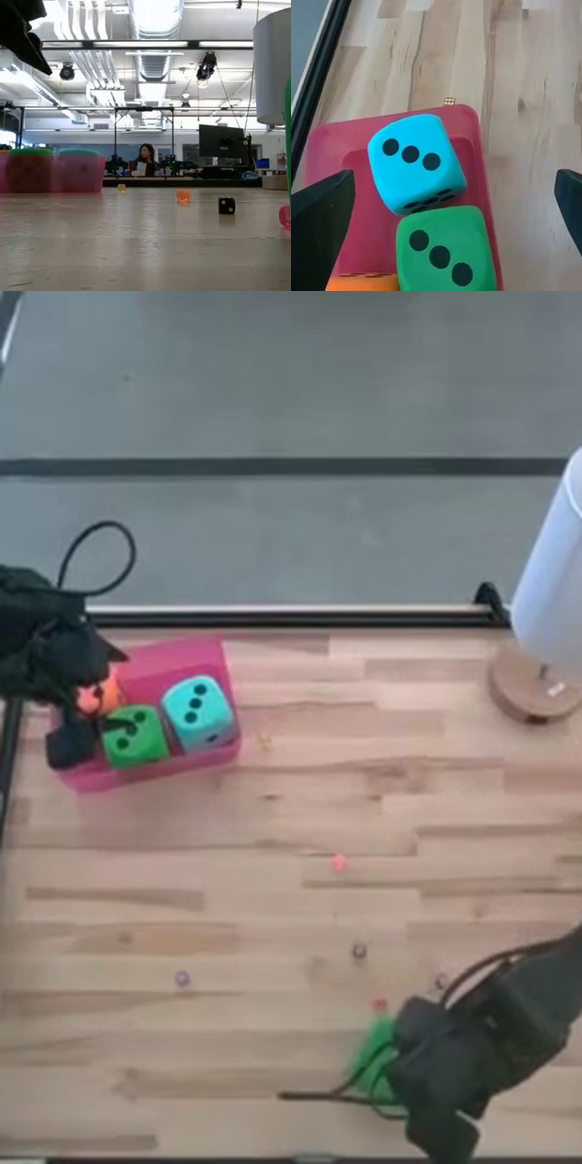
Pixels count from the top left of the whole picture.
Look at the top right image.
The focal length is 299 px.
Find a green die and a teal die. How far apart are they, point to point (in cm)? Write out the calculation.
Green die: pixel (443, 248), depth ~ 24.3 cm
Teal die: pixel (415, 162), depth ~ 27.5 cm
Offset across the image ~ 7.1 cm
Depth offset = 27.5 - 24.3 = 3.2 cm
Total distance = sqrt(offset across the image**2 + depth offset**2) = sqrt(7.1**2 + 3.2**2) = 7.8 cm
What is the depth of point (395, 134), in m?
0.290
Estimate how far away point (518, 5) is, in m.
0.428
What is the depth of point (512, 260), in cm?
30.3
